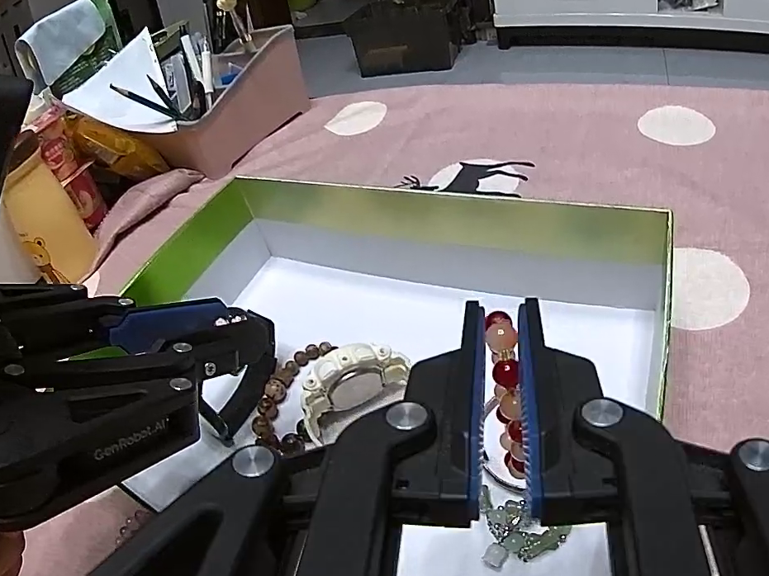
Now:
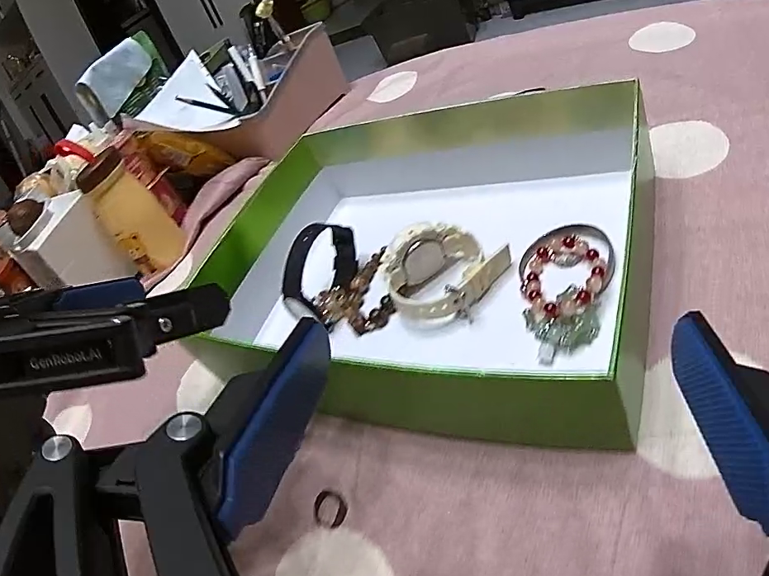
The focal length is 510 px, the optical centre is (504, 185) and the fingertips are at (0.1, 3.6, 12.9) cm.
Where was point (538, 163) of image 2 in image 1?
[519, 277]
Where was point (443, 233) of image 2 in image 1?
[386, 362]
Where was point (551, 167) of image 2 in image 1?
[536, 286]
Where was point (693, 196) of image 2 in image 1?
[702, 358]
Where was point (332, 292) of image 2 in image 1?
[239, 396]
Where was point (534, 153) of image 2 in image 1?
[516, 265]
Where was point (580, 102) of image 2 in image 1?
[588, 223]
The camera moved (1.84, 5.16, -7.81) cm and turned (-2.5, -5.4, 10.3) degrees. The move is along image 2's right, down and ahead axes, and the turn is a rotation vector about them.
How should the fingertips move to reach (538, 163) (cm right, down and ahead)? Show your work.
In image 1: (519, 277)
Lens distortion: small
Corrected for the turn = (519, 277) rotated by (2.5, 5.4, -10.3) degrees = (581, 247)
Shift in y = 247 - 163 = 84 px
Pixels from centre = 247 - 185 = 62 px
Depth = (focal length * move down - pixels from centre * move ahead) / shift = (510 * 5.16 - 62 * (-7.81)) / 84 = (2631.6 - (-484.22)) / 84 = 3115.82 / 84 = 37.1 cm
Right of the camera = (x - centre x) * depth / focal length = (538 - 504) * 37.1 / 510 = 2.5 cm
Down from the camera = (y - centre y) * depth / focal length = (163 - 185) * 37.1 / 510 = -1.6 cm
From the fingertips = (right, down, depth) - fingertips = (2.5, -1.6, 37.1) - (0.1, 3.6, 12.9) = (2.4, -5.2, 24.2) cm
Would closing now pinch that exact spot? no
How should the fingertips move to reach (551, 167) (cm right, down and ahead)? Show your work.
In image 1: (536, 286)
Lens distortion: small
Corrected for the turn = (536, 286) rotated by (2.5, 5.4, -10.3) degrees = (600, 253)
Shift in y = 253 - 167 = 86 px
Pixels from centre = 253 - 185 = 68 px
Depth = (focal length * move down - pixels from centre * move ahead) / shift = (510 * 5.16 - 68 * (-7.81)) / 86 = (2631.6 - (-531.08)) / 86 = 3162.68 / 86 = 36.8 cm
Right of the camera = (x - centre x) * depth / focal length = (551 - 504) * 36.8 / 510 = 3.4 cm
Down from the camera = (y - centre y) * depth / focal length = (167 - 185) * 36.8 / 510 = -1.3 cm
From the fingertips = (right, down, depth) - fingertips = (3.4, -1.3, 36.8) - (0.1, 3.6, 12.9) = (3.3, -4.9, 23.9) cm
Would closing now pinch that exact spot? no
